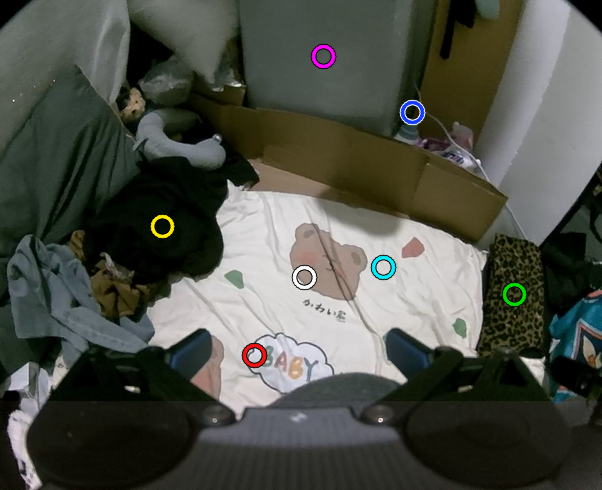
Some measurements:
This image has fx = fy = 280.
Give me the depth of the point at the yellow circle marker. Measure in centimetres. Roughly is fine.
59
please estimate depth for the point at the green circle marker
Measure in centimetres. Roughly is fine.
53
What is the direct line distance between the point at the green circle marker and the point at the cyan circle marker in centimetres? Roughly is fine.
35
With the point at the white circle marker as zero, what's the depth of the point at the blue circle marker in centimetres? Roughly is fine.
12
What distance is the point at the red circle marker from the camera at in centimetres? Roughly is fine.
55
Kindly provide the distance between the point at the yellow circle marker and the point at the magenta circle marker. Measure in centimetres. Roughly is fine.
58
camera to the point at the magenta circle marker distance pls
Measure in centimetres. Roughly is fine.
56
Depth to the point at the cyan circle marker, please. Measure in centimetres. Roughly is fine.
67
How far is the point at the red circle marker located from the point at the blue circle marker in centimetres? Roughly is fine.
86
